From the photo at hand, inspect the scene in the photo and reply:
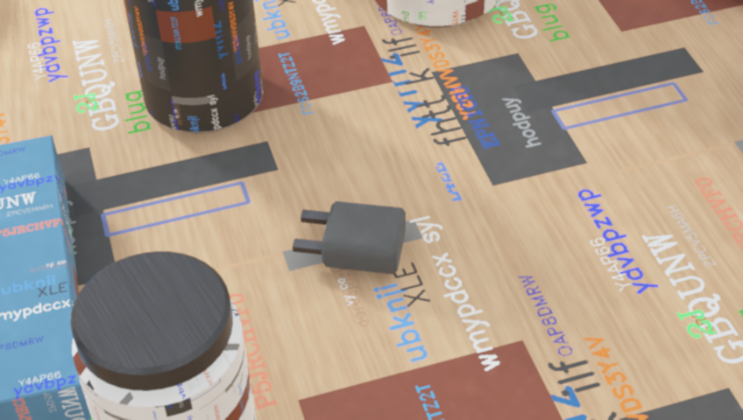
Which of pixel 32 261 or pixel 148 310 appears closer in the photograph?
pixel 148 310

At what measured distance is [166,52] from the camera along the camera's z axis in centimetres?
69.7

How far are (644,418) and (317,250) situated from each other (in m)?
0.191

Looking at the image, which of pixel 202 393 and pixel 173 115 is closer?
pixel 202 393

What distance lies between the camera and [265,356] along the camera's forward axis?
0.627 metres

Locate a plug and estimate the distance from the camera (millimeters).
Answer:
[357,236], 654 millimeters

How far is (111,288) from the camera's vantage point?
519 millimetres

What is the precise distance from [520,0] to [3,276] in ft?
1.299

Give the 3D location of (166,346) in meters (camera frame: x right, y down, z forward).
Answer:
(-0.083, 0.055, 0.497)

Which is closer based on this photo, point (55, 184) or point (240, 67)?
point (55, 184)

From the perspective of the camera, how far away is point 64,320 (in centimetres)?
60.0

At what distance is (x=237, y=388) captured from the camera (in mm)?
531

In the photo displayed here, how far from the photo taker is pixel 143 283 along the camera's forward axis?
520mm

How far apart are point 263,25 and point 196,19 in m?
0.141

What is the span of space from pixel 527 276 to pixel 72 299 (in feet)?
0.780

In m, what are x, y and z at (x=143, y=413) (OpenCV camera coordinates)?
(-0.094, 0.083, 0.504)

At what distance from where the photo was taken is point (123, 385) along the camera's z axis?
49.7 cm

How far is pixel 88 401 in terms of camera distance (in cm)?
52.3
